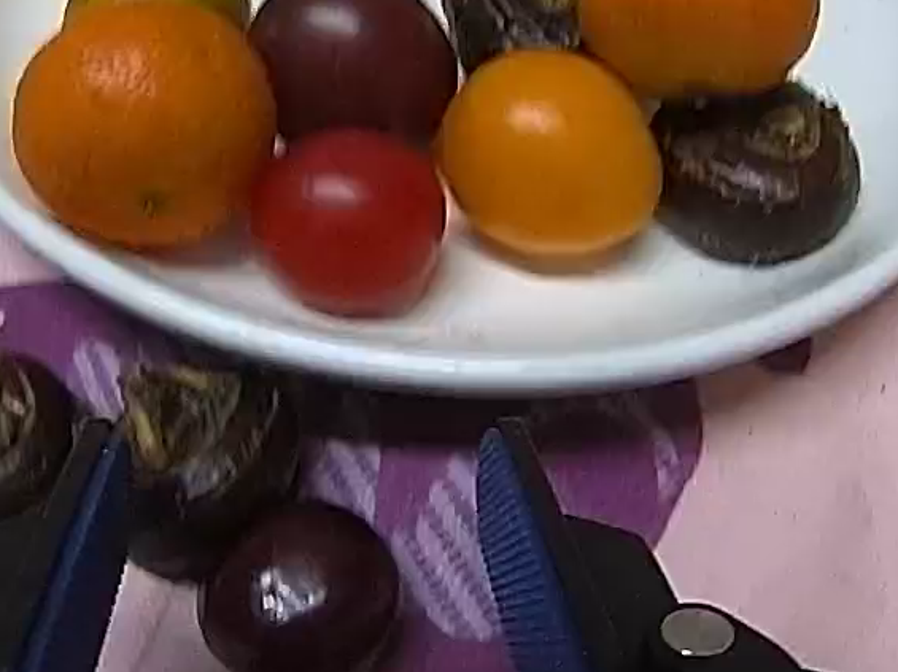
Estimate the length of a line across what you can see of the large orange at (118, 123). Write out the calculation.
Physical size ≈ 4.4 cm
Endpoints: (10, 123), (275, 123)
Size in the image = 275 - 10 = 265 px
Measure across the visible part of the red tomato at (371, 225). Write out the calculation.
Physical size ≈ 3.1 cm
Endpoints: (252, 206), (442, 237)
Size in the image = √((442 - 252)² + (237 - 206)²) = 193 px
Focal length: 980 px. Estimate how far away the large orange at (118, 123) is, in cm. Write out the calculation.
Depth = focal length · physical size / size in the image = 980 · 4.4 / 265 = 16.3 cm
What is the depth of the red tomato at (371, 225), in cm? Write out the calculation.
Depth = focal length · physical size / size in the image = 980 · 3.1 / 193 = 15.7 cm
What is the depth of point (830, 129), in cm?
15.9
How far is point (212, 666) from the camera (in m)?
0.140
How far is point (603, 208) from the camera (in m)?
0.157
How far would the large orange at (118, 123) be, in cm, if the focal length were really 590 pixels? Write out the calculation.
Depth = focal length · physical size / size in the image = 590 · 4.4 / 265 = 9.8 cm
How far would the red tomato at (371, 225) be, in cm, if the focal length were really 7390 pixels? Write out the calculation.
Depth = focal length · physical size / size in the image = 7390 · 3.1 / 193 = 118.7 cm
